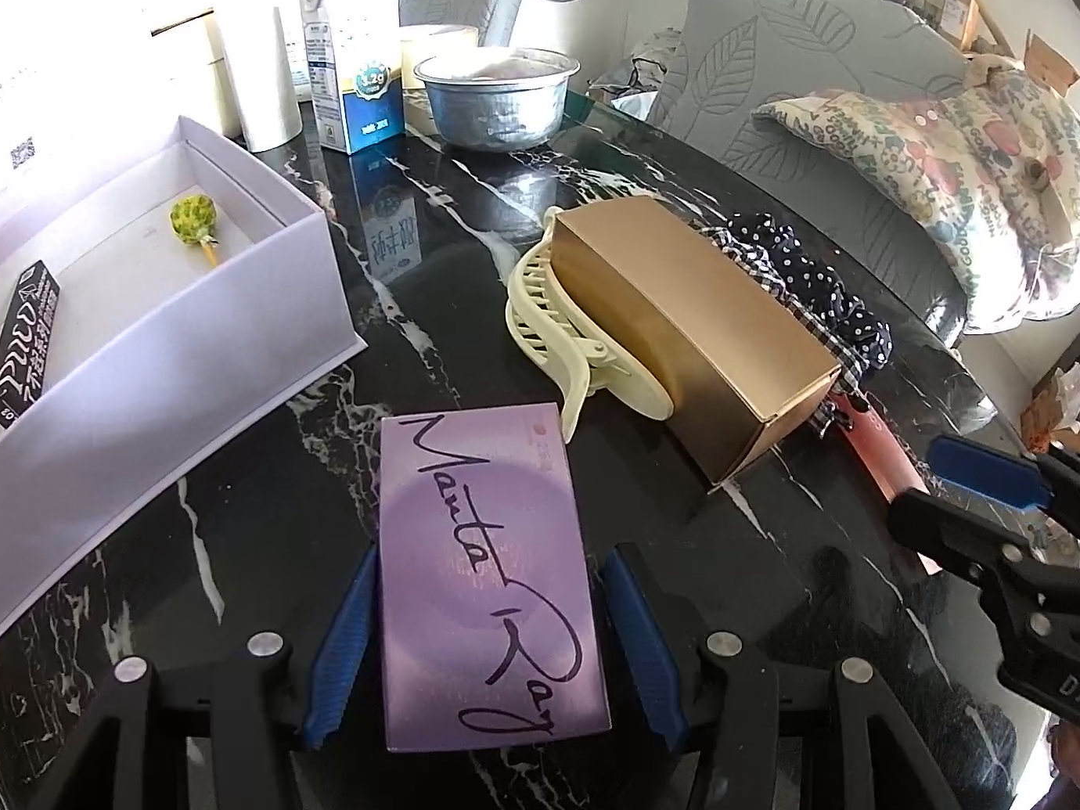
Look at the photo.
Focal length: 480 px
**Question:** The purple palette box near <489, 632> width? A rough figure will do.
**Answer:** That'd be about 5 centimeters.

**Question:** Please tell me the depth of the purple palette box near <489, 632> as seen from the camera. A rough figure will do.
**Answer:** It's about 10 centimeters away.

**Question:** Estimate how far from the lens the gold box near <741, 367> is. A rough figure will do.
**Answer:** That's 12 centimeters.

